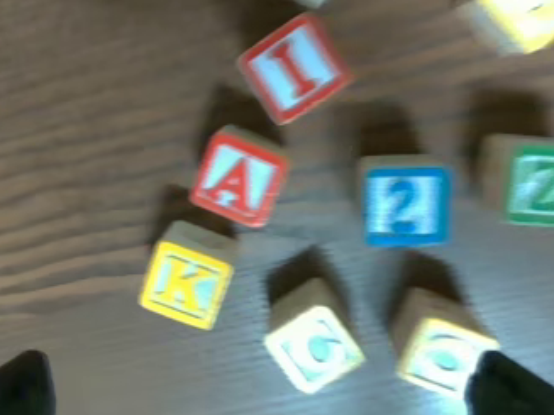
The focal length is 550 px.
Distance of the point at <419, 378> from the lens?
Answer: About 22.5 centimetres.
How far from the point at <383, 282> is the point at <212, 239>?
Answer: It's about 7.8 centimetres.
Depth of the point at <212, 239> from the viewer?
Answer: That's 23.1 centimetres.
how far away is the point at <21, 182> from the camera in this shot
Answer: Estimated at 24.1 centimetres.
Checking: how far is the point at <502, 231> from my camera right now?
Answer: Approximately 24.0 centimetres.
